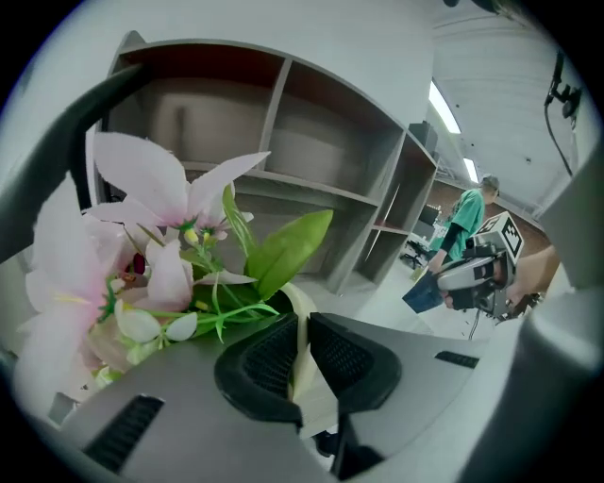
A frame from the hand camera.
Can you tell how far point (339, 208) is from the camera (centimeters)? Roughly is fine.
About 45 centimeters
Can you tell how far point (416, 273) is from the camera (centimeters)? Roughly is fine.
About 206 centimeters
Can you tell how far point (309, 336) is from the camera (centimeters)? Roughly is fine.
About 10 centimeters
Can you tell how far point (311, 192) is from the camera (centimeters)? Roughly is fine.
About 38 centimeters
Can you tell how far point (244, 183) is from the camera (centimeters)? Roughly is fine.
About 31 centimeters
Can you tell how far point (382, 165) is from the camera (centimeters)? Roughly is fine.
About 33 centimeters
